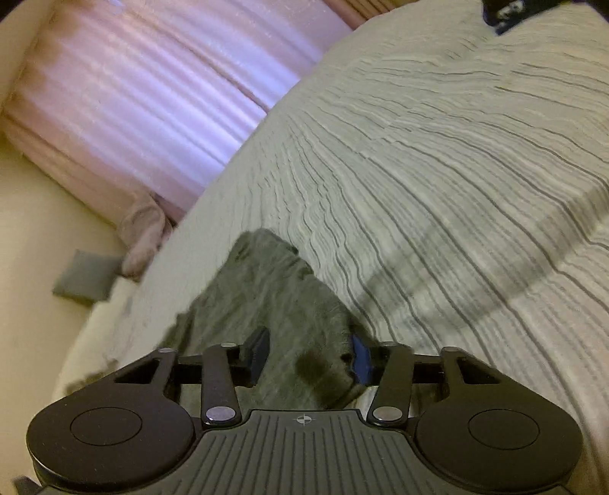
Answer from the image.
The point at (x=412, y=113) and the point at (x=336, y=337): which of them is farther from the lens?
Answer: The point at (x=412, y=113).
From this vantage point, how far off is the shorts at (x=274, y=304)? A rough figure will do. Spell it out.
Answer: Twenty-three centimetres.
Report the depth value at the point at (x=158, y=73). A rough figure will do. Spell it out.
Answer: One hundred thirty-two centimetres.
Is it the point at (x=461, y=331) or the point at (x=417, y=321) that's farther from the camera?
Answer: The point at (x=417, y=321).
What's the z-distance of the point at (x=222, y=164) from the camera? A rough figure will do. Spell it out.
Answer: One hundred seventy-eight centimetres.
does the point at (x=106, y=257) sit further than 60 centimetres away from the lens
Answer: Yes.
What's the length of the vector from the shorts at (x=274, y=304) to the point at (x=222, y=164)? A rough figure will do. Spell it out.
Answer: One hundred seventy-eight centimetres.
